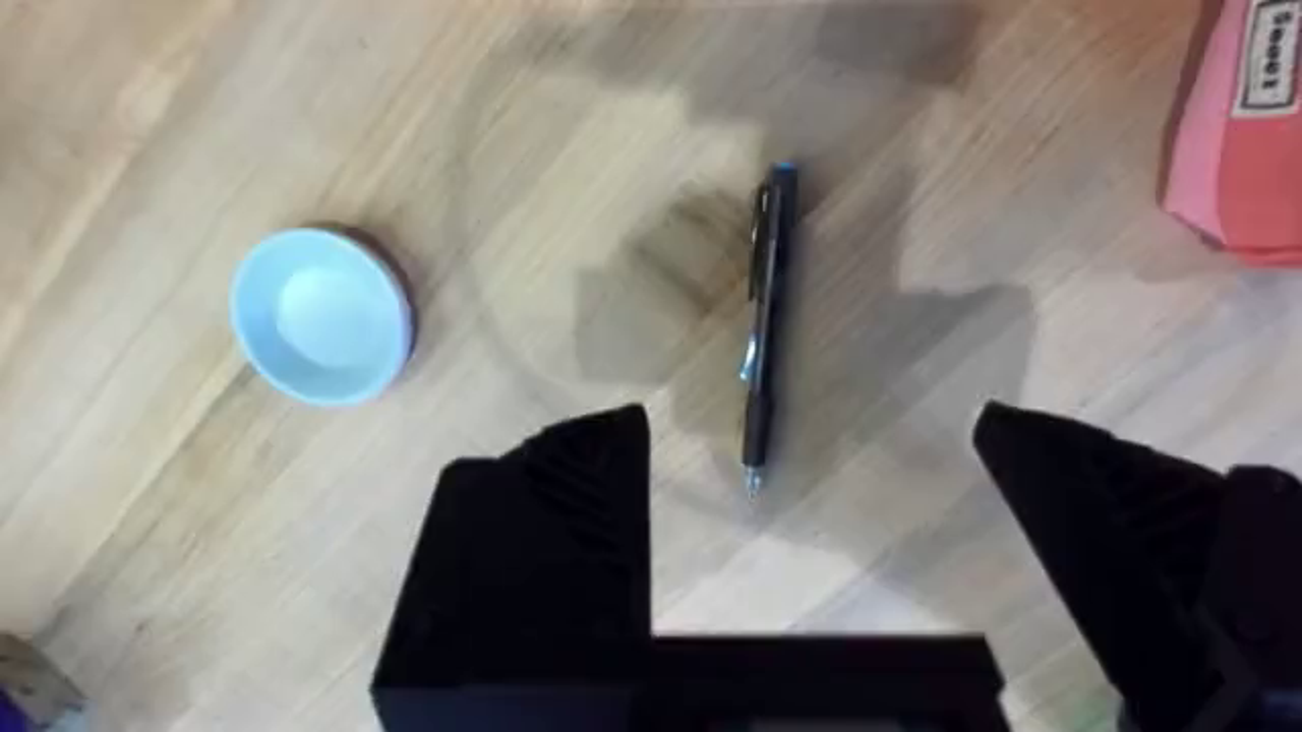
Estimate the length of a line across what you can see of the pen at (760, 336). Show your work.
Real size ≈ 14.0 cm
Endpoints: (745, 482), (779, 162)
Apparent size = sqrt((779 - 745)^2 + (482 - 162)^2) = 322 px
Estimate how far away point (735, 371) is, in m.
0.324
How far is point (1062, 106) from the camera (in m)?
0.280
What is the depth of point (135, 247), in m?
0.339
